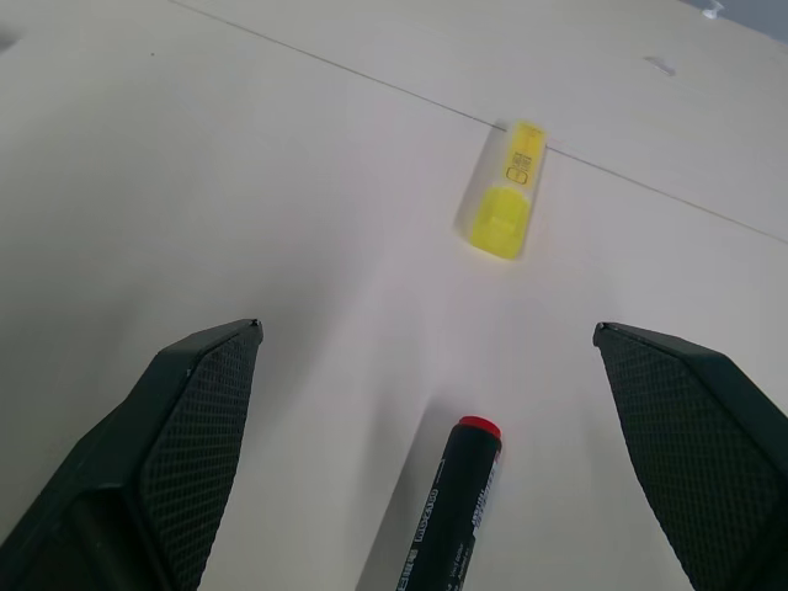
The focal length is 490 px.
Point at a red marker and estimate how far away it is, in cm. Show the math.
Position in the image: (446, 518)
Opposite edges: (427, 500), (481, 517)
Span in the image = √((481 - 427)² + (517 - 500)²) = 57 px
True span ≈ 1.9 cm
Depth = focal length · true span / span in the image = 490 · 1.9 / 57 = 16.3 cm
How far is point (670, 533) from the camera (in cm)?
7.5
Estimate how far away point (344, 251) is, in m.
0.236
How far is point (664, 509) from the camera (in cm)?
7.6
